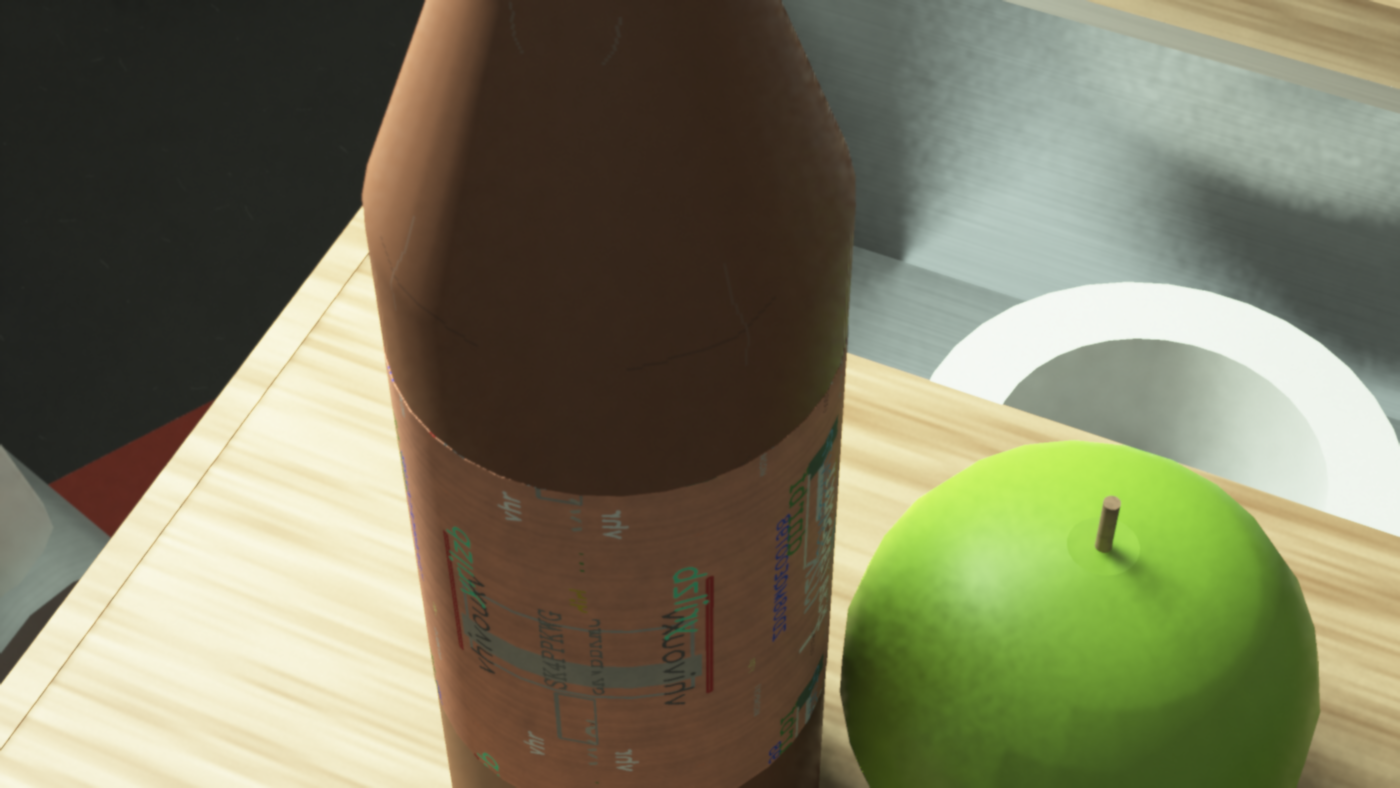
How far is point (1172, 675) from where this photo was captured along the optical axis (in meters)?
0.342

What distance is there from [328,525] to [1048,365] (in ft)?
0.664

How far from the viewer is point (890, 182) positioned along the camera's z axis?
0.638 meters

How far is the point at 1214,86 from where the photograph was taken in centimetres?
56.9

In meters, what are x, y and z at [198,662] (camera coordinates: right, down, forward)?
(-0.086, 0.046, 0.419)

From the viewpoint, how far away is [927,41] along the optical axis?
597 mm

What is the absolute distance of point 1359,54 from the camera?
1.821ft

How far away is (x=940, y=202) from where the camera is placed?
63.5 cm

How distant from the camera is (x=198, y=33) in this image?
8.629ft

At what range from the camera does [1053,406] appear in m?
0.587

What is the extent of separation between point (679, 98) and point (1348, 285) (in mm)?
368

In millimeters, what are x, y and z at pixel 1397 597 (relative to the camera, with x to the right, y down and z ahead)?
(122, 35, 426)

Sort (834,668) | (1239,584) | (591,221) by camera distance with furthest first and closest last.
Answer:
1. (834,668)
2. (1239,584)
3. (591,221)

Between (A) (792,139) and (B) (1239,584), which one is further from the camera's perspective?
(B) (1239,584)

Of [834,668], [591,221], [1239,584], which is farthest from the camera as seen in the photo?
[834,668]

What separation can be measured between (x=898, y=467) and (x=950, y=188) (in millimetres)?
198

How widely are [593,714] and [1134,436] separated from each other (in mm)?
298

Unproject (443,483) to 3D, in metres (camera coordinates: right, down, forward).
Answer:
(-0.032, 0.011, 0.309)

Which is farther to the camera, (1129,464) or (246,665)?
(246,665)

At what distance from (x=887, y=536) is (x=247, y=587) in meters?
0.121

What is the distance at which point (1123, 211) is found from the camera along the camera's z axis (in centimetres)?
61.0

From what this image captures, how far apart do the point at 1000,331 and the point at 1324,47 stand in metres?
0.098
